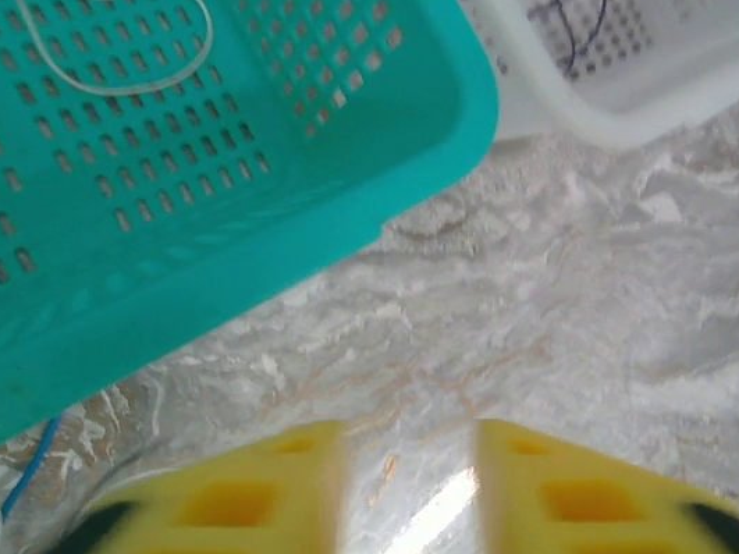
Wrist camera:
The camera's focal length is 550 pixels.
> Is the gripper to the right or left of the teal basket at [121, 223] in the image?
right
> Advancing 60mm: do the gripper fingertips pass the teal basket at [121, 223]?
No
